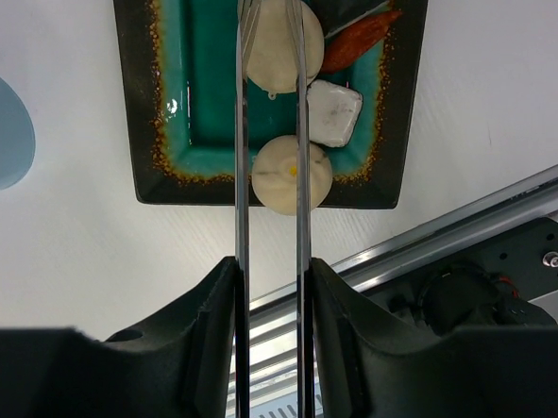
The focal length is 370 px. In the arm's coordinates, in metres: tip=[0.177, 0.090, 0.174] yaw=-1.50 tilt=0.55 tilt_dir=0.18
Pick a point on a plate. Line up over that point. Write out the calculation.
Plate: pixel (176, 31)
Where the gripper would land: (286, 193)
Gap right in the image ≈ -0.079 m
Gap up in the image ≈ 0.110 m
Image right, in the arm's axes = (cos(yaw), sin(yaw)) = (cos(-1.50), sin(-1.50)) = (0.071, -0.997)
Image up, in the arm's axes = (-sin(yaw), cos(yaw)) = (0.997, 0.071)
Move = gap right × image right + gap up × image up = -0.079 × (0.071, -0.997) + 0.110 × (0.997, 0.071) = (0.104, 0.087) m
New position = tip + move = (0.177, 0.090) + (0.104, 0.087) = (0.281, 0.177) m
Distance to move = √(0.104² + 0.087²) = 0.136 m
Already lined up (within 0.02 m)? 0.136 ≥ 0.02, so no
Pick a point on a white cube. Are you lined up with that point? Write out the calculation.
White cube: pixel (335, 106)
Where the gripper would land: (286, 193)
Gap right in the image ≈ 0.033 m
Gap up in the image ≈ 0.059 m
Image right, in the arm's axes = (cos(yaw), sin(yaw)) = (cos(-1.50), sin(-1.50)) = (0.071, -0.997)
Image up, in the arm's axes = (-sin(yaw), cos(yaw)) = (0.997, 0.071)
Move = gap right × image right + gap up × image up = 0.033 × (0.071, -0.997) + 0.059 × (0.997, 0.071) = (0.061, -0.029) m
New position = tip + move = (0.177, 0.090) + (0.061, -0.029) = (0.238, 0.061) m
Distance to move = √(0.061² + (-0.029)²) = 0.068 m
Lined up (within 0.02 m)? 0.068 ≥ 0.02, so no
